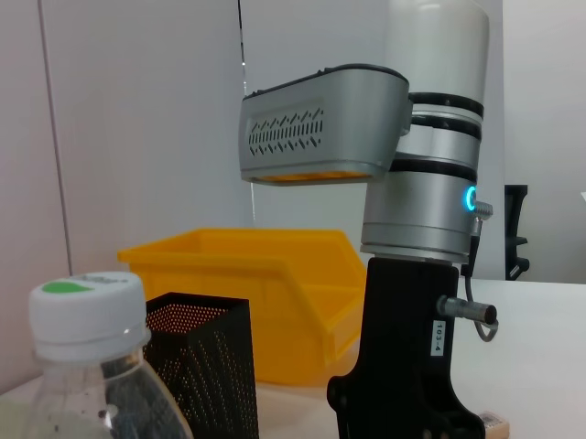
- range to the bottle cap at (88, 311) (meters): 0.152
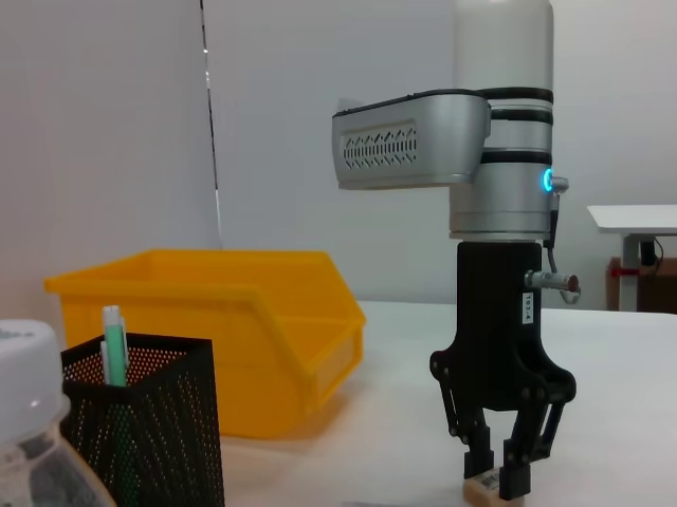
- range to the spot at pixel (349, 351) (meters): 0.533
